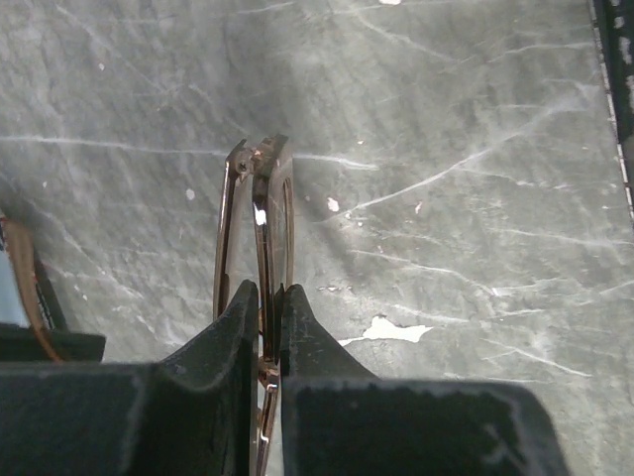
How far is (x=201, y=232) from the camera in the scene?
0.278 meters

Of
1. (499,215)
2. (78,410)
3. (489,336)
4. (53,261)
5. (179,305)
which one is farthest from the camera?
(53,261)

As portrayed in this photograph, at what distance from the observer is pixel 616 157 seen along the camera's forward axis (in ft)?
0.637

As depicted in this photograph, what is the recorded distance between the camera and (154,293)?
1.014 ft

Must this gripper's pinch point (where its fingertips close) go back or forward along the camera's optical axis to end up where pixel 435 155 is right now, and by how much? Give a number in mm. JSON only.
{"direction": "forward", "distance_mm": 69}

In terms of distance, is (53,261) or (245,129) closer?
(245,129)

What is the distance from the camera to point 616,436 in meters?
0.233

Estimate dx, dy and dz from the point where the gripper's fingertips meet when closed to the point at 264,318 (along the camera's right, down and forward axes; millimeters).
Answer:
(0, 3, -37)

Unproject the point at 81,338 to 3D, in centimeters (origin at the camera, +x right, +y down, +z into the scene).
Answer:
(-9.8, 4.2, 17.1)

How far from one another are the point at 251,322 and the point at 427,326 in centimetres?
16.7

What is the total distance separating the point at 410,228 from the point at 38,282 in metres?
0.312

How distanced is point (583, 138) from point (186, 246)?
0.231 meters

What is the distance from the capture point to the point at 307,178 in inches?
9.56

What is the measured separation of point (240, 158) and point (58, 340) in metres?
0.112

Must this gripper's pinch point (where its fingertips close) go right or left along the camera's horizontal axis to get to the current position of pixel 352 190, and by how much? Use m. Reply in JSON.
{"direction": "right", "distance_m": 0.033}

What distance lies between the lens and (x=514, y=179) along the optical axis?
210mm

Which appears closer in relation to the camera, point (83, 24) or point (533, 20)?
point (533, 20)

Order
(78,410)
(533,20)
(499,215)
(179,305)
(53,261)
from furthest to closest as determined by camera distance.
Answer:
(53,261)
(179,305)
(499,215)
(533,20)
(78,410)

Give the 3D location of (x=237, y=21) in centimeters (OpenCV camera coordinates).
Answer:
(-4.3, -11.6, 22.8)

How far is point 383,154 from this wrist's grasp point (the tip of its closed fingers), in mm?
110

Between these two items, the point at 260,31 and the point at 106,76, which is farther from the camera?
the point at 106,76

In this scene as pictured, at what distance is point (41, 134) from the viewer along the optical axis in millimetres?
297

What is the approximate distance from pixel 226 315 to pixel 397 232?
147 mm

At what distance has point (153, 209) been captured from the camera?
285 mm

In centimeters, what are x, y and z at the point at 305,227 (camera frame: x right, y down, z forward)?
(-0.7, -0.6, 25.3)

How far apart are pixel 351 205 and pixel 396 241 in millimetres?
32

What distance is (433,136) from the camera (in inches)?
8.47
